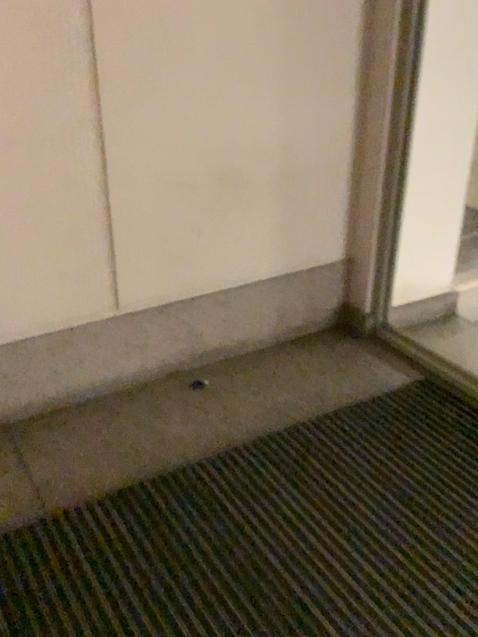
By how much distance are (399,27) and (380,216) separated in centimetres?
66

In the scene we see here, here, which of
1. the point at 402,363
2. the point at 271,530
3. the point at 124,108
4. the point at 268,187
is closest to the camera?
the point at 271,530

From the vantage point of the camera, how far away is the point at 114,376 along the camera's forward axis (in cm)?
243

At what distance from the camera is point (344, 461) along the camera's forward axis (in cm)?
212

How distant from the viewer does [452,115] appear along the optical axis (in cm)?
260

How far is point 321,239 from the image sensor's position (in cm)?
266

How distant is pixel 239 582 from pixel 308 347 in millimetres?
1187

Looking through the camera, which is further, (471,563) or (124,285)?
(124,285)

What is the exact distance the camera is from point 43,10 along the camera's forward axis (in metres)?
1.84

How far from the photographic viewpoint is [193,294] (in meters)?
2.48

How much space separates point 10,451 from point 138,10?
1.35 meters

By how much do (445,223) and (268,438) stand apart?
4.06 feet

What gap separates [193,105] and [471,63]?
3.55 feet

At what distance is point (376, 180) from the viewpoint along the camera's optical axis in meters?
2.60

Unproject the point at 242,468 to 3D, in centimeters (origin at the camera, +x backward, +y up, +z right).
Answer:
(-209, -45, 1)

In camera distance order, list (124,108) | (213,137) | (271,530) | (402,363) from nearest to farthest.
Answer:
1. (271,530)
2. (124,108)
3. (213,137)
4. (402,363)

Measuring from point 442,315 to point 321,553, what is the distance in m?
1.50

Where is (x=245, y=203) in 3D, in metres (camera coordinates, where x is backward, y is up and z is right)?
(-2.43, 0.40, 0.02)

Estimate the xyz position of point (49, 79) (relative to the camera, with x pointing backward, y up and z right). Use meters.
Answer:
(-1.92, 0.65, -0.52)

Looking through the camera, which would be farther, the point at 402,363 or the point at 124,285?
the point at 402,363

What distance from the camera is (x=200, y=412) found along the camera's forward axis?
2.34m

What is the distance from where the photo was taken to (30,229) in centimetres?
207
